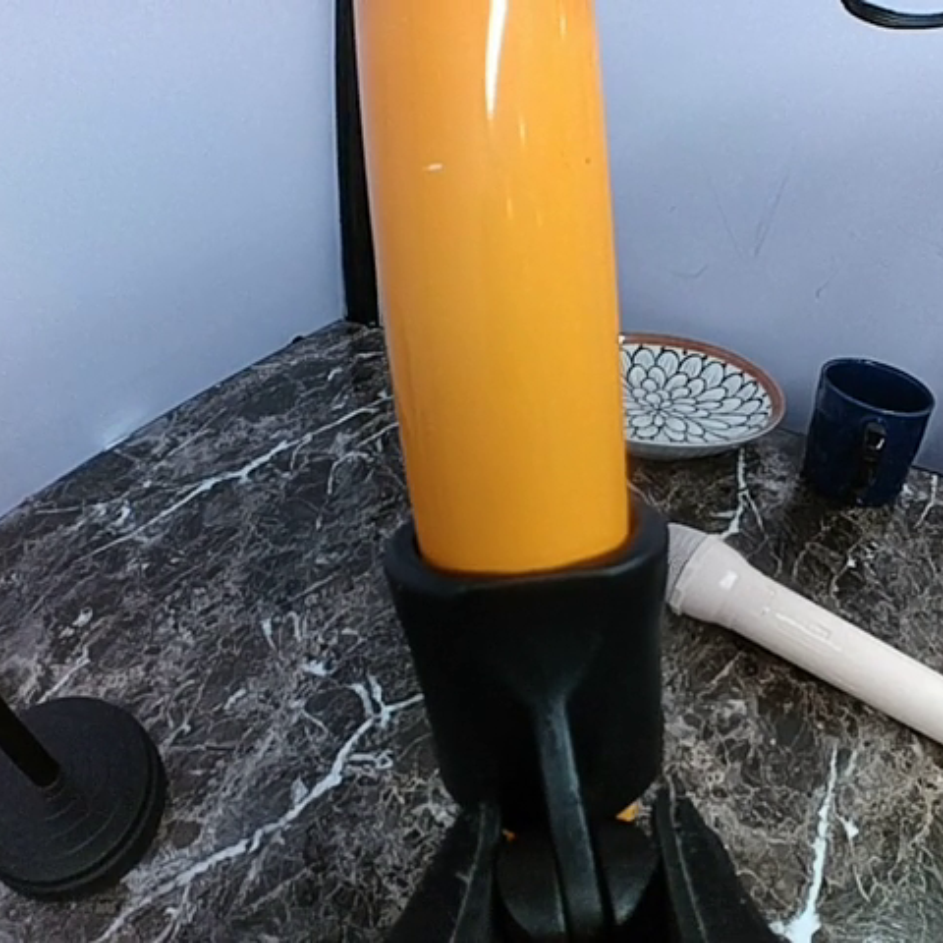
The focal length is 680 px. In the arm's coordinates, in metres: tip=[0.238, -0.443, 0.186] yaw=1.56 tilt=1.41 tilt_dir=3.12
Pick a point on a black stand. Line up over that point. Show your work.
Black stand: at (65, 794)
Spot straight below the gripper: (579, 831)
Gap right in the image: about -0.220 m
Gap up in the image: about 0.058 m
Image right, in the arm's axes = (cos(yaw), sin(yaw)) = (cos(1.56), sin(1.56)) = (0.011, 1.000)
Image up, in the arm's axes = (-sin(yaw), cos(yaw)) = (-1.000, 0.011)
Move = gap right * image right + gap up * image up = -0.220 * (0.011, 1.000) + 0.058 * (-1.000, 0.011) = (-0.060, -0.219) m
Goal = tip + move = (0.238, -0.443) + (-0.060, -0.219) = (0.178, -0.662) m
Length of the move = sqrt((-0.060)^2 + (-0.219)^2) = 0.227 m
Lined up before moving (within 0.02 m)? 0.227 >= 0.02, so no
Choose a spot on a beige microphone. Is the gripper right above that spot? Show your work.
Beige microphone: at (712, 584)
Spot straight below the gripper: (579, 831)
Gap right in the image: about 0.082 m
Gap up in the image: about 0.212 m
Image right, in the arm's axes = (cos(yaw), sin(yaw)) = (cos(1.56), sin(1.56)) = (0.011, 1.000)
Image up, in the arm's axes = (-sin(yaw), cos(yaw)) = (-1.000, 0.011)
Move = gap right * image right + gap up * image up = 0.082 * (0.011, 1.000) + 0.212 * (-1.000, 0.011) = (-0.211, 0.084) m
Goal = tip + move = (0.238, -0.443) + (-0.211, 0.084) = (0.027, -0.359) m
Length of the move = sqrt((-0.211)^2 + 0.084^2) = 0.227 m
Lined up (within 0.02 m)? 0.227 >= 0.02, so no
